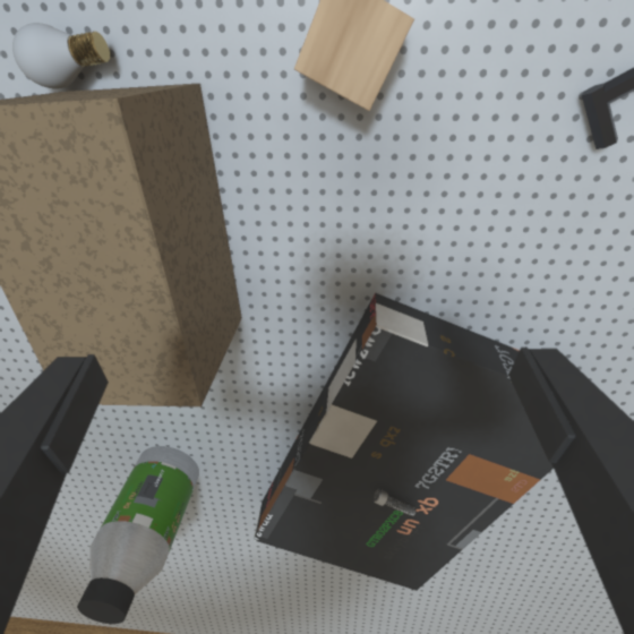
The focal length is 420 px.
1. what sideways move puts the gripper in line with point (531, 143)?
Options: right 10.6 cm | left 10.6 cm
right 10.6 cm
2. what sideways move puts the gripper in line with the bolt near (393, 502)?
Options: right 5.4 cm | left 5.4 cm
right 5.4 cm
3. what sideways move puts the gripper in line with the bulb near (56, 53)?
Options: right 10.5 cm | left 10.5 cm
left 10.5 cm
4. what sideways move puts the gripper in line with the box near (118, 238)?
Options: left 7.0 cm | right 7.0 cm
left 7.0 cm
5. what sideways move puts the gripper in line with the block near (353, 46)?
Right 1.8 cm.
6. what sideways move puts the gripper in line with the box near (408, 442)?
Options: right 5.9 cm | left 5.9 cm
right 5.9 cm
